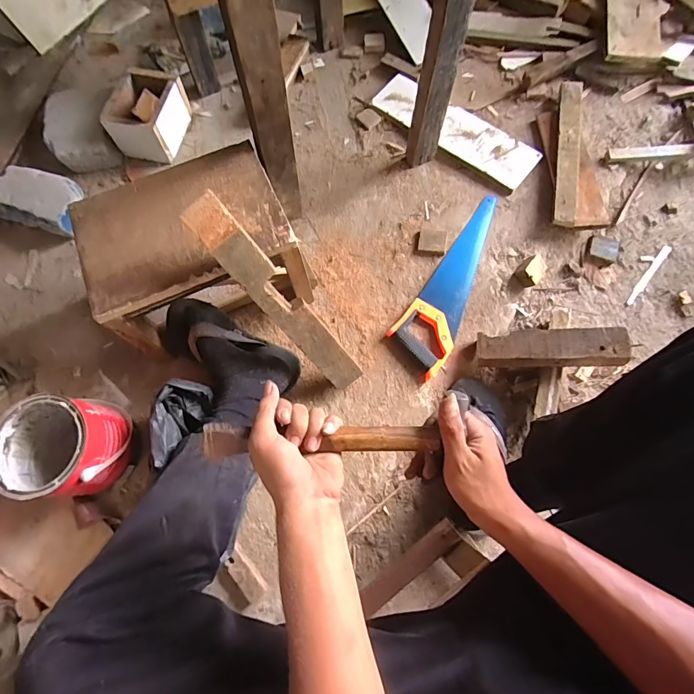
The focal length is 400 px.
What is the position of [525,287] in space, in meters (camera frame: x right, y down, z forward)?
(0.369, -0.122, 0.827)

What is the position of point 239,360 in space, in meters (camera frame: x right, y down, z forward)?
(-0.184, 0.024, 0.683)

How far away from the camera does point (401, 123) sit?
3.086 feet

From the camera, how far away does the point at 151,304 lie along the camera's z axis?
61.2 centimetres

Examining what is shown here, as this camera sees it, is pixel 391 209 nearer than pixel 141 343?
No

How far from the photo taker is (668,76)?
0.932 meters

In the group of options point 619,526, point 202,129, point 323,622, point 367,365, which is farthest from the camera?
point 202,129

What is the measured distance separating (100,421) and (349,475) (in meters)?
0.422

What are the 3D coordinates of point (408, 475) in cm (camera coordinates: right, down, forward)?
(6.4, 13.4, 41.6)

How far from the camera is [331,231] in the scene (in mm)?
874

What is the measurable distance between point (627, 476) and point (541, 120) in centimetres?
84.1

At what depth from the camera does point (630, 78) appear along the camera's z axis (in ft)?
3.109

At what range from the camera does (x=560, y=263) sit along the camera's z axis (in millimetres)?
862

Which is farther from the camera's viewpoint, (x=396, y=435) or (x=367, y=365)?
(x=367, y=365)

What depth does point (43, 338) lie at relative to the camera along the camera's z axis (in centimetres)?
81.1

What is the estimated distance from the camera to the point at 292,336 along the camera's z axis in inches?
25.66

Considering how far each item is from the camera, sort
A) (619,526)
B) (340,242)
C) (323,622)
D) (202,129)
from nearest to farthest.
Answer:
(323,622), (619,526), (340,242), (202,129)

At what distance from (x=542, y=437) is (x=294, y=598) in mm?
381

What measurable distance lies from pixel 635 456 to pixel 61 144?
1192 millimetres

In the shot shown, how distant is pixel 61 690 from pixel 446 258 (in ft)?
2.743

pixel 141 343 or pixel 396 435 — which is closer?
pixel 396 435

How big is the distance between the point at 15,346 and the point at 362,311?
2.304ft

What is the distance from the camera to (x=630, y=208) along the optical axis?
89.6 centimetres
